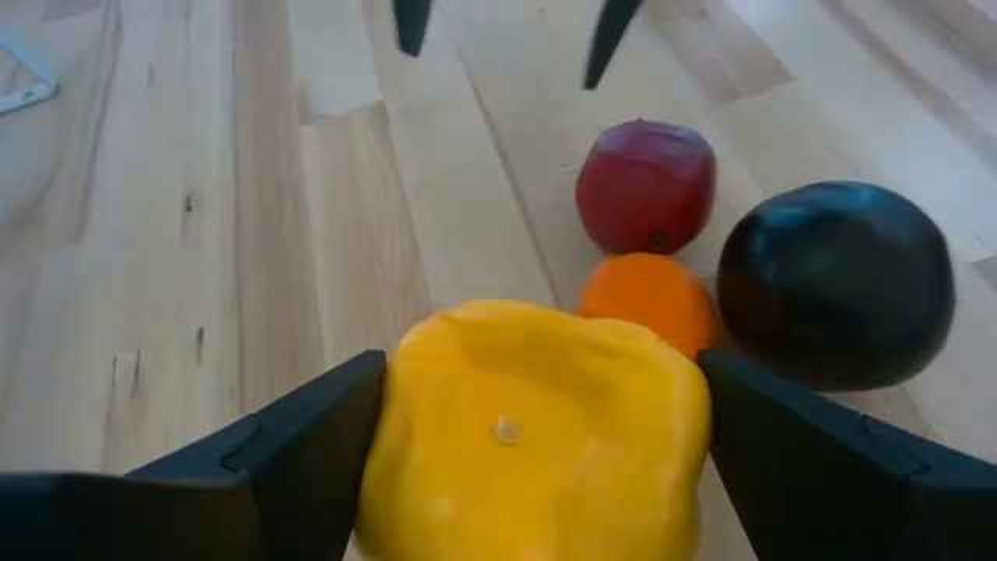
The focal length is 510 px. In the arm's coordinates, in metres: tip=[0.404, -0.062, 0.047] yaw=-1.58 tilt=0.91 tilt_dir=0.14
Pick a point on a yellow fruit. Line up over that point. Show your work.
Yellow fruit: at (538, 429)
Spot straight below the gripper: (548, 373)
Gap right in the image: about -0.002 m
Gap up in the image: about -0.015 m
Image right, in the arm's axes = (cos(yaw), sin(yaw)) = (cos(-1.58), sin(-1.58)) = (-0.009, -1.000)
Image up, in the arm's axes = (-sin(yaw), cos(yaw)) = (1.000, -0.009)
Move = gap right * image right + gap up * image up = -0.002 * (-0.009, -1.000) + (-0.015) * (1.000, -0.009) = (-0.015, 0.002) m
Target = tip + move = (0.404, -0.062) + (-0.015, 0.002) = (0.389, -0.060) m
Length of the move = sqrt((-0.015)^2 + 0.002^2) = 0.015 m
Lined up already (within 0.02 m)? 0.015 < 0.02, so yes
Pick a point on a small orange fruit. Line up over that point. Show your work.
Small orange fruit: at (647, 301)
Spot straight below the gripper: (548, 373)
Gap right in the image: about 0.027 m
Gap up in the image: about 0.031 m
Image right, in the arm's axes = (cos(yaw), sin(yaw)) = (cos(-1.58), sin(-1.58)) = (-0.009, -1.000)
Image up, in the arm's axes = (-sin(yaw), cos(yaw)) = (1.000, -0.009)
Move = gap right * image right + gap up * image up = 0.027 * (-0.009, -1.000) + 0.031 * (1.000, -0.009) = (0.031, -0.027) m
Target = tip + move = (0.404, -0.062) + (0.031, -0.027) = (0.435, -0.089) m
Length of the move = sqrt(0.031^2 + (-0.027)^2) = 0.041 m
Lined up already (within 0.02 m)? 0.041 >= 0.02, so no
